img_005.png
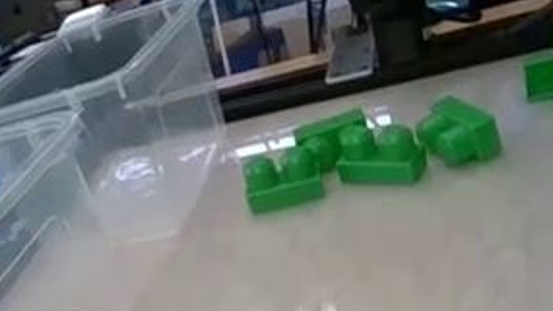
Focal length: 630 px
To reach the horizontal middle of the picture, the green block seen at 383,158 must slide left.
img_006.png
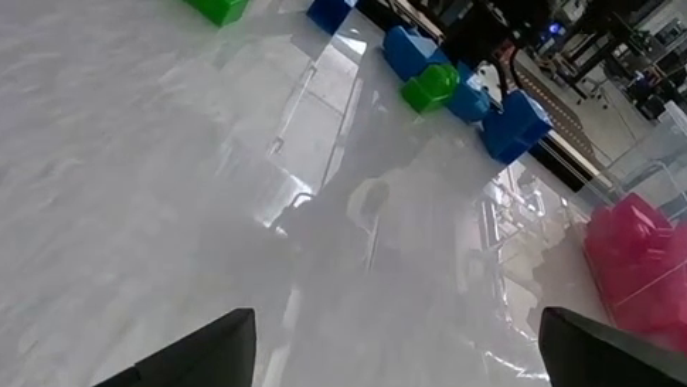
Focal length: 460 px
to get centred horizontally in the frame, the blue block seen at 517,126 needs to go left.
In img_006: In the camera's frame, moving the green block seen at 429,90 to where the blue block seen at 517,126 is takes 10 cm to the right, 3 cm down and 3 cm forward.
